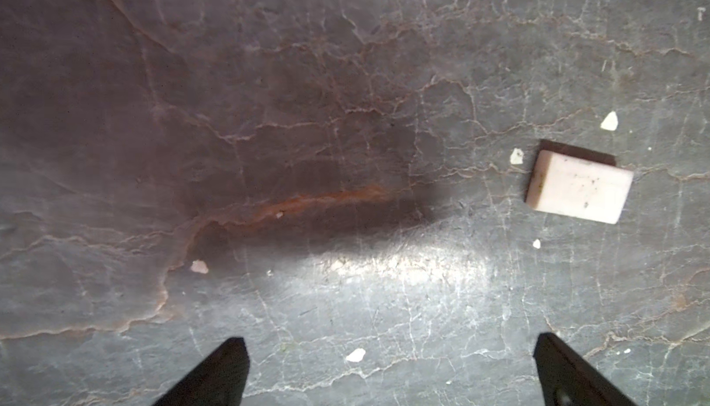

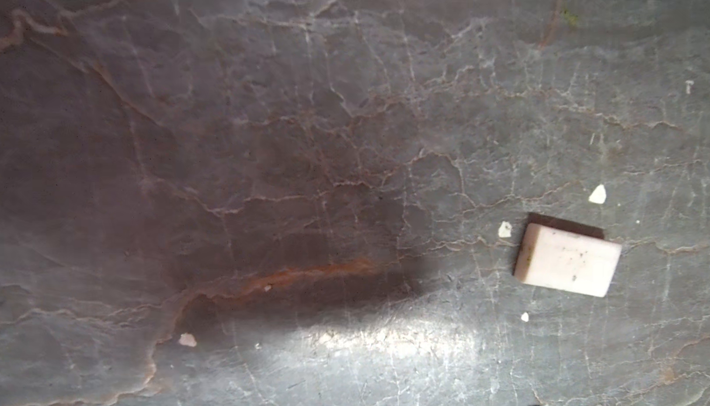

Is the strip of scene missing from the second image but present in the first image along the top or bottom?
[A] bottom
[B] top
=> [A] bottom
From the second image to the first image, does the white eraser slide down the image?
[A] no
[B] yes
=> [A] no
